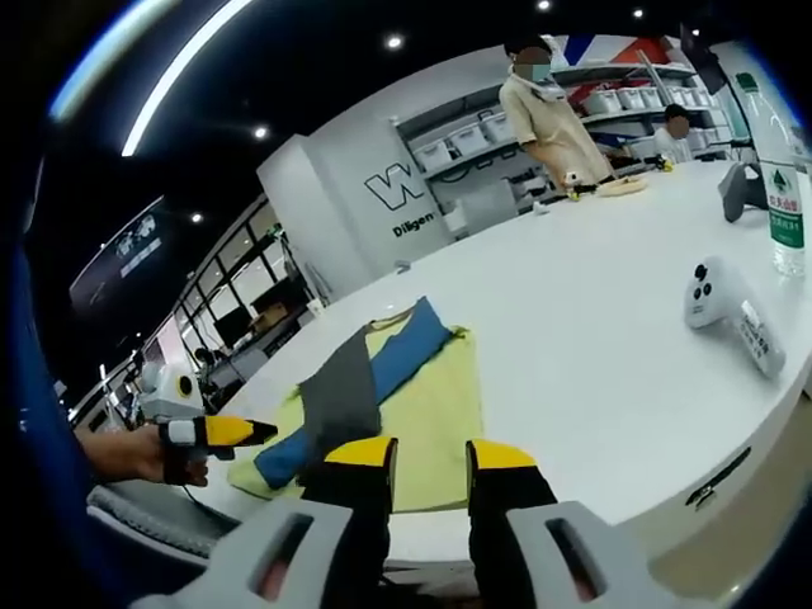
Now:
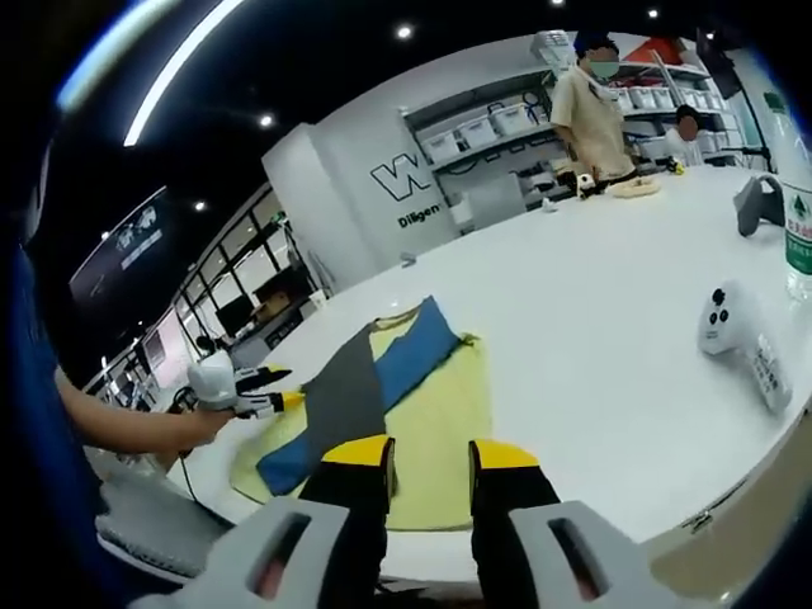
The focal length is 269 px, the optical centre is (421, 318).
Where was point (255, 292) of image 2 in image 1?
[253, 303]
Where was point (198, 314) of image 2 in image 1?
[197, 325]
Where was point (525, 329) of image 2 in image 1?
[514, 320]
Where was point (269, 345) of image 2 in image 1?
[267, 354]
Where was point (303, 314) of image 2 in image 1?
[301, 322]
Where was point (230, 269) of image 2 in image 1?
[227, 281]
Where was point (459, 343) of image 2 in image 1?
[451, 336]
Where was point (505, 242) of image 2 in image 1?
[497, 245]
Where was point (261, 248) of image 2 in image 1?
[258, 259]
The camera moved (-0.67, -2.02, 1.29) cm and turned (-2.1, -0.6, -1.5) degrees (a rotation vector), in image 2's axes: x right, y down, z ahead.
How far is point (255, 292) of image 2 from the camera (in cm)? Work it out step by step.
Same point in image 1: (253, 303)
Lens distortion: too large to triangulate
Depth: about 345.3 cm
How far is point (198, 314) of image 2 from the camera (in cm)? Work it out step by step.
Same point in image 1: (197, 325)
Lens distortion: too large to triangulate
Depth: about 423.8 cm
